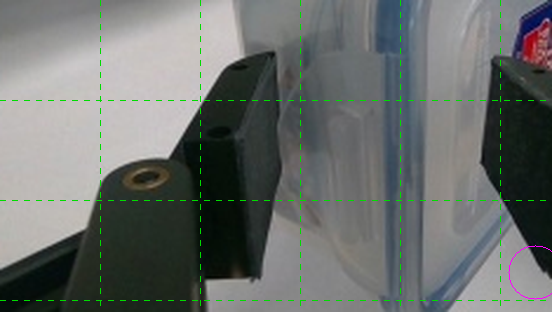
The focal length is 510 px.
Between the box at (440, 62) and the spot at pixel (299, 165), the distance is 1.8 inches.
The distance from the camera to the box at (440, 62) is 3.9 inches.
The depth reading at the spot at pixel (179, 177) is 3.1 inches.
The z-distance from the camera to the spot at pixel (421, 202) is 4.3 inches.
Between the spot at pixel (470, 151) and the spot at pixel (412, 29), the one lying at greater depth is the spot at pixel (470, 151).
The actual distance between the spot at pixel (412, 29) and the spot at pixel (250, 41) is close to 1.9 inches.
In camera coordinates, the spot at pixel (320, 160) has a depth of 4.7 inches.
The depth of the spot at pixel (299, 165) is 5.1 inches.
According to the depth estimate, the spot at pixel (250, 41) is 5.0 inches from the camera.
